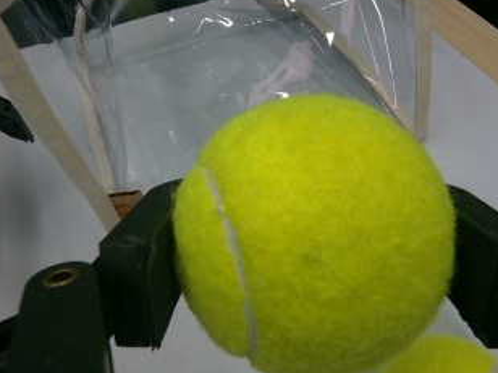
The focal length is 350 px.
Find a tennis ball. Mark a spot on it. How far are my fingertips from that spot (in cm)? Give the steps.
Where the fingertips would meet: at (303, 202), depth ≈ 11.2 cm
Tennis ball: at (316, 217), depth ≈ 6.1 cm
Forward = object depth − fingertip depth = 6.1 − 11.2 = -5.1 cm
Right of the fingertips ≈ -0.2 cm
Down from the fingertips ≈ 0.0 cm
Total distance = √(forward² + right² + down²) = √((-5.1)² + (-0.2)² + 0.0²) = 5.1 cm
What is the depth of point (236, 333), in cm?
6.8
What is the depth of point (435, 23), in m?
0.414
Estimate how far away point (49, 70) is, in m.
0.338
